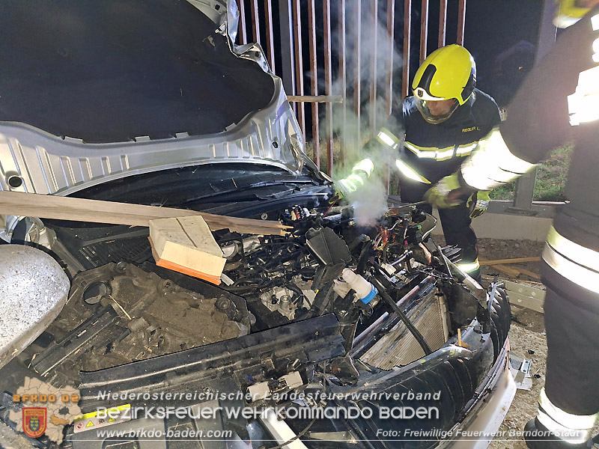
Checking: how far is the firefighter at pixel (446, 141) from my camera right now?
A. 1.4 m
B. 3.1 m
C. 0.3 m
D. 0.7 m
B.
